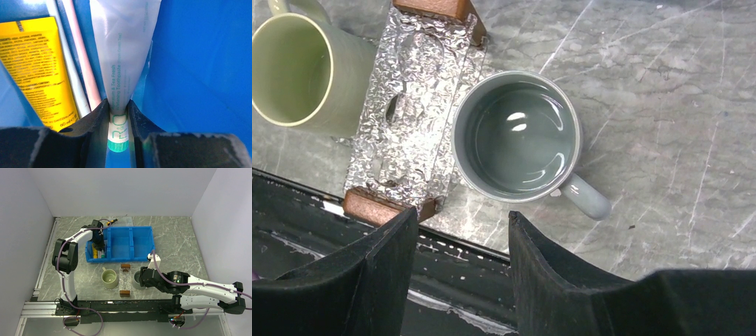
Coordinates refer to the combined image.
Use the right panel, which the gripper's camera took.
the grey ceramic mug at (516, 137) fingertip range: 16.4 cm.
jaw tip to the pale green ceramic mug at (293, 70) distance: 26.7 cm.
